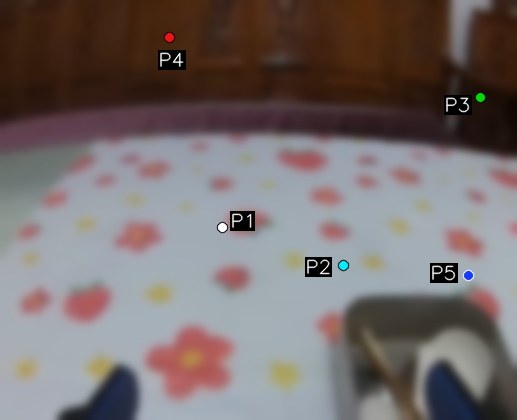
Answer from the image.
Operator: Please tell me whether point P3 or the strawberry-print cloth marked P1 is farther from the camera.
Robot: point P3
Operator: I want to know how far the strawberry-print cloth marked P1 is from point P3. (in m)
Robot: ~0.943 metres
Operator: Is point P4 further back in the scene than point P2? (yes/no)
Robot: yes
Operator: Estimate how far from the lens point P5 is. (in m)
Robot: ~0.360 metres
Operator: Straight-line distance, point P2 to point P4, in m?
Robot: ~1.135 metres
